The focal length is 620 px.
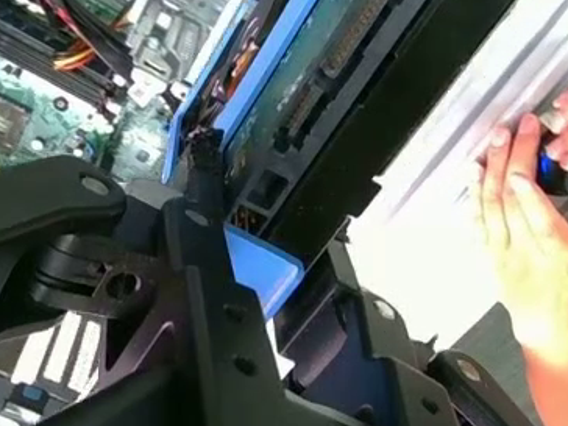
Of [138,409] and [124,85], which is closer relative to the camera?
[138,409]

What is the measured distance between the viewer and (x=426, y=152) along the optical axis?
0.51 m

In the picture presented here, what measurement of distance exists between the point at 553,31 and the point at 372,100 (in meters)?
0.40

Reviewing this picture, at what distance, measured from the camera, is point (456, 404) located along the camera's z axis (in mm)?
112

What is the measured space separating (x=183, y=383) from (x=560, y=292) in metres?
0.48

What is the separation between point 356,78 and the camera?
0.396 ft

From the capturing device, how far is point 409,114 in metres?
0.12

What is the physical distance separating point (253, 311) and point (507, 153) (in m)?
0.44

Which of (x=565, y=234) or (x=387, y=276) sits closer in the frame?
(x=565, y=234)

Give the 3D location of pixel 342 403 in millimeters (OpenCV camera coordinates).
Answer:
(10, 34, 110)

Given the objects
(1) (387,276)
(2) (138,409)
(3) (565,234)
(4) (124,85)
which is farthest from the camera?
(1) (387,276)

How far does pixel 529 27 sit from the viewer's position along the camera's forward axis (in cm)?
46.7

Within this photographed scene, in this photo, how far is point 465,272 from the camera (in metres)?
0.56

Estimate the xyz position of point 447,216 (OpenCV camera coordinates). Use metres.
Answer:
(0.134, 0.003, 0.536)

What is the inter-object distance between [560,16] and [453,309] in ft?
0.85

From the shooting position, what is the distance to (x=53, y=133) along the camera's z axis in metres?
0.46

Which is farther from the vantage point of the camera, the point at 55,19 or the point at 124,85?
the point at 124,85

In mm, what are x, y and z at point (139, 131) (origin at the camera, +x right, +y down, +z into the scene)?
(-108, -61, 460)

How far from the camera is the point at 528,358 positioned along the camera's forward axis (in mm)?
597

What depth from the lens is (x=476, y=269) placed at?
56.3 cm

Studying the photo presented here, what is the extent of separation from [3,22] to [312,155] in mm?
355

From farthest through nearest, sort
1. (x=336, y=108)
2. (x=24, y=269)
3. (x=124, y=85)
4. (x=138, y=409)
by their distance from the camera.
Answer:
(x=124, y=85)
(x=336, y=108)
(x=24, y=269)
(x=138, y=409)

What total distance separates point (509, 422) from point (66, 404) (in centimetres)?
40.5
